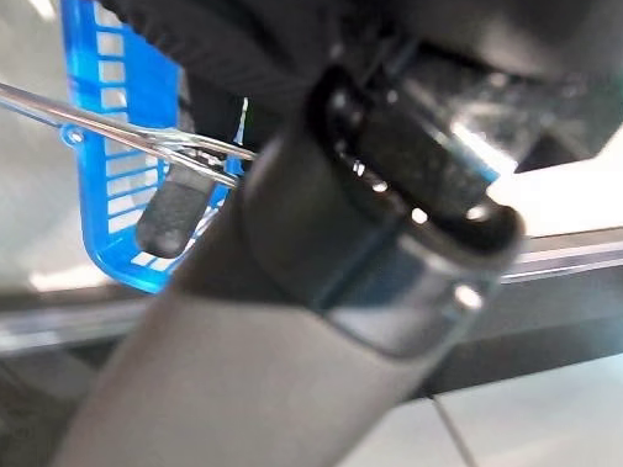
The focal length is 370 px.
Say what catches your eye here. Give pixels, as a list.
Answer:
- blue basket (103, 194)
- thin wire handle (98, 117)

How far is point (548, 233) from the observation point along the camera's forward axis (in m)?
0.666

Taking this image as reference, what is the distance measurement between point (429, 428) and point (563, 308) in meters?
0.335

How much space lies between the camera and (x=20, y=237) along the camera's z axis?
0.522 metres

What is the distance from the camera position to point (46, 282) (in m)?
0.555

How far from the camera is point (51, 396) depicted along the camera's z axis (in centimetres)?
52.0

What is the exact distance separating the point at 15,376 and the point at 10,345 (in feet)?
0.166

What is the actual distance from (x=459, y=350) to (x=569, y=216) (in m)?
0.365

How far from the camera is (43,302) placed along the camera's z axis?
0.533 m

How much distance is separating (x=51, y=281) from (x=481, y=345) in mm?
702

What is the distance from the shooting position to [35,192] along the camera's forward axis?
0.500 m

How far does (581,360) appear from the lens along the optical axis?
75.5cm

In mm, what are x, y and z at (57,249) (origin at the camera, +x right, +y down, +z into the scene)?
(-343, 23, 539)

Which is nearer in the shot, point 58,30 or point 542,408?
point 58,30

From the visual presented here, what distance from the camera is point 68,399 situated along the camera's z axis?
20.78 inches

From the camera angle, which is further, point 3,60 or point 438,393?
point 438,393

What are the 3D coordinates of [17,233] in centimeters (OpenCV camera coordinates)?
(-38.0, 0.1, 52.0)
